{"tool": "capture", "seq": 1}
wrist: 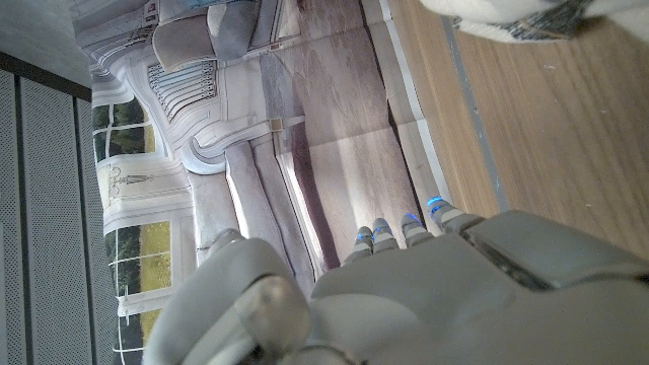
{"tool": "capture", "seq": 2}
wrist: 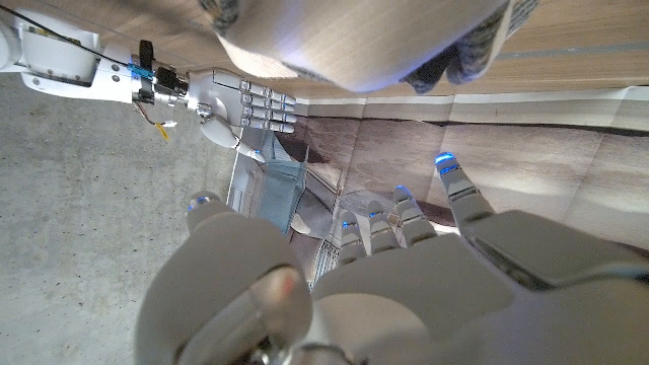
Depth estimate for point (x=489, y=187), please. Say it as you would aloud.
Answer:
Forty-three centimetres.
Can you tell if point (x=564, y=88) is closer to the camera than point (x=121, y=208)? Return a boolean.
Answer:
True
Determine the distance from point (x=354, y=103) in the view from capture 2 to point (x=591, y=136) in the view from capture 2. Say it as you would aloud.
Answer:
Forty-nine centimetres.
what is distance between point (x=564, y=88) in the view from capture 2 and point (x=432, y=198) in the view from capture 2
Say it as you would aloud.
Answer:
Twenty-six centimetres.
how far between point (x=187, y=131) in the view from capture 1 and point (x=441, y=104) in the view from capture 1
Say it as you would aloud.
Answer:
Fifty-four centimetres.
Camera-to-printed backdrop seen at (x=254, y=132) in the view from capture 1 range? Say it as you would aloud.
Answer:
Forty-six centimetres.
